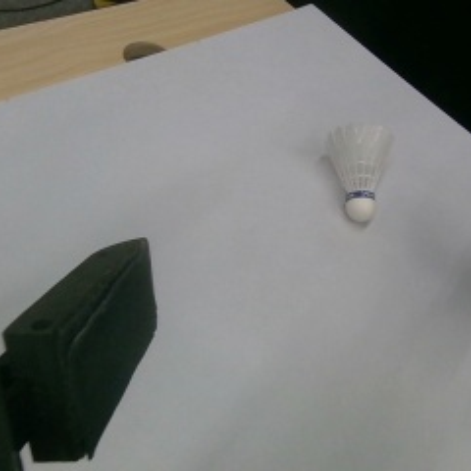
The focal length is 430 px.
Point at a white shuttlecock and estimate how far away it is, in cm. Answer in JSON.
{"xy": [360, 142], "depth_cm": 37.0}
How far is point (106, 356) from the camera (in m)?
0.07
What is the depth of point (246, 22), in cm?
52.8
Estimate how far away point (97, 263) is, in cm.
8.4
